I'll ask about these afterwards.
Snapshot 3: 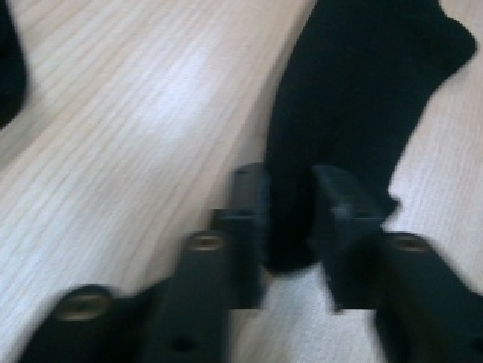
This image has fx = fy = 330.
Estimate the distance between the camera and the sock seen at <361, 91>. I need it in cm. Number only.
15.7
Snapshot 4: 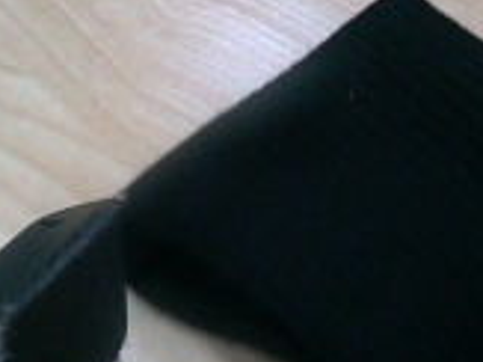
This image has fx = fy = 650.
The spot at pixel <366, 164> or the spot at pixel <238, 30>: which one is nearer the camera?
spot at pixel <366, 164>
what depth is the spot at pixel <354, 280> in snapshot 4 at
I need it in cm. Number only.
13.3
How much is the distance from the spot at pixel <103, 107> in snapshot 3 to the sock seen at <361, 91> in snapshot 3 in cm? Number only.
12.0
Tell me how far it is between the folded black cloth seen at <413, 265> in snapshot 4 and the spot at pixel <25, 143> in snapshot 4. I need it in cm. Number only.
10.0
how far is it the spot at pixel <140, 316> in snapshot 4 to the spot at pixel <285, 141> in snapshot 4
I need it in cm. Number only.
5.1
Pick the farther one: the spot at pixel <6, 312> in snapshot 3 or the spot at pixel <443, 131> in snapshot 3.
spot at pixel <443, 131> in snapshot 3
